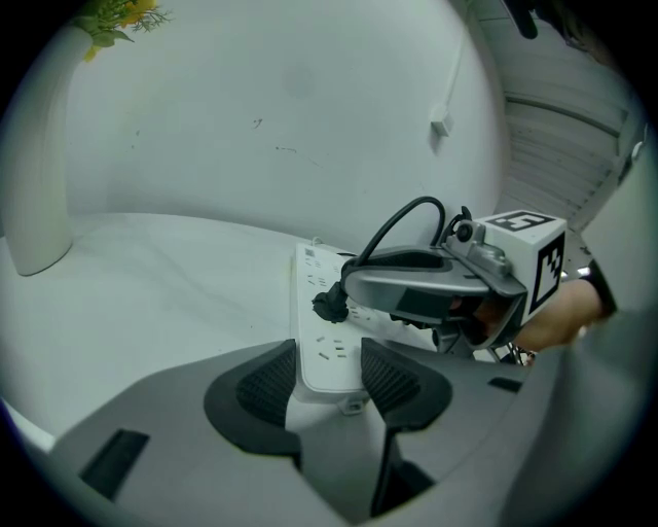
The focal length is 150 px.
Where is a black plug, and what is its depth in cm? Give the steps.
Position in the image: (330, 305)
Edges: (324, 292), (343, 320)
Apparent span = sqrt((343 - 324)^2 + (320 - 292)^2) = 34 px
Actual span: about 2.8 cm
Distance = focal length * actual span / apparent span = 150 * 2.8 / 34 = 12.4 cm
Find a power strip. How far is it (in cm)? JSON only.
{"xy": [327, 348], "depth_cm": 10.3}
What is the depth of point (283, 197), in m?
0.34
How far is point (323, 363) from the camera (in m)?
0.10
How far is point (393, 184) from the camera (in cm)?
46.3
